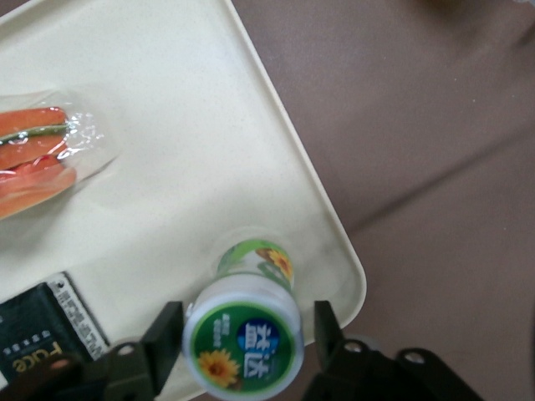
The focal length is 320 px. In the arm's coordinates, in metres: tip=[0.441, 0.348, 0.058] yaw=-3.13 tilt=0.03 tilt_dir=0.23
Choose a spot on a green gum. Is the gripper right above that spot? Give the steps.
Green gum: pixel (247, 332)
Going straight down, the gripper lands at: (251, 311)
Gap right in the picture ≈ 0.000 m
Gap up in the picture ≈ 0.001 m
Picture right, in the arm's axes = (cos(yaw), sin(yaw)) = (cos(-3.13), sin(-3.13)) = (-1.000, -0.012)
Picture up, in the arm's axes = (-sin(yaw), cos(yaw)) = (0.012, -1.000)
Move = gap right × picture right + gap up × picture up = 0.000 × (-1.000, -0.012) + 0.001 × (0.012, -1.000) = (0.000, -0.001) m
New position = tip + move = (0.441, 0.348) + (0.000, -0.001) = (0.441, 0.347) m
Length of the move = √(0.000² + (-0.001)²) = 0.001 m
Lined up (within 0.02 m)? 0.001 < 0.02, so yes
